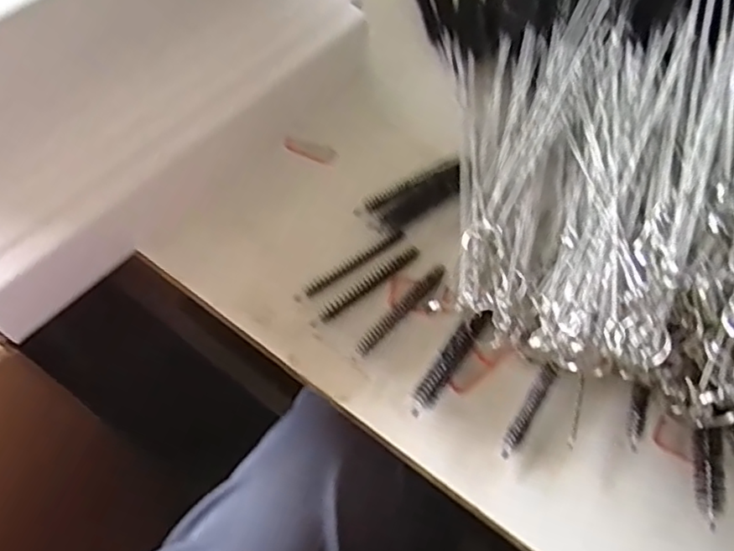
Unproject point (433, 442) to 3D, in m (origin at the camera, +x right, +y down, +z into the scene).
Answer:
(0.037, 0.094, 0.358)

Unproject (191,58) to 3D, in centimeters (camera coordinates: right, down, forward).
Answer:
(-11.3, -14.0, 41.0)

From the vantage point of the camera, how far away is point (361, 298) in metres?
0.398

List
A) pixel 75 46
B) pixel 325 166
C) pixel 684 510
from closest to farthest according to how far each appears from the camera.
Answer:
pixel 684 510 → pixel 75 46 → pixel 325 166

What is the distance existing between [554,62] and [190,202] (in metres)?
0.259

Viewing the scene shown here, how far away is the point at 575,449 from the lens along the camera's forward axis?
0.357 meters

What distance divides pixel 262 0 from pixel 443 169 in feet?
0.544

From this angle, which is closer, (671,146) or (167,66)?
(671,146)

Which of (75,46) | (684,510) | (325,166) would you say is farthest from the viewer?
(325,166)

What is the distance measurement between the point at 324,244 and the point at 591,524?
0.749 feet

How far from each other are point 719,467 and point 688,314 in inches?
3.37

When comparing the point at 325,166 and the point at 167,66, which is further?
the point at 325,166

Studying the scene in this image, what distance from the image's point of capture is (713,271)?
1.061 feet

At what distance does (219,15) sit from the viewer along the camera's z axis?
418 mm

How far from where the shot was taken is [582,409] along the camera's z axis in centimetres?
36.5

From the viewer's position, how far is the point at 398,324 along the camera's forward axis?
1.273 ft

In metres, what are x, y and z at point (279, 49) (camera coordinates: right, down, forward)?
(-0.058, -0.151, 0.425)

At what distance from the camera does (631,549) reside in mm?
336

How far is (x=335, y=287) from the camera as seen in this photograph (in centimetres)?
40.0

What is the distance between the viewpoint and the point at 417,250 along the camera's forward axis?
41.8 centimetres

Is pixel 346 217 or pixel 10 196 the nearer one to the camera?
pixel 10 196

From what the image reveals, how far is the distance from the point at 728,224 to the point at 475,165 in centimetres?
15.8

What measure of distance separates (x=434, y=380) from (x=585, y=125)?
185 mm
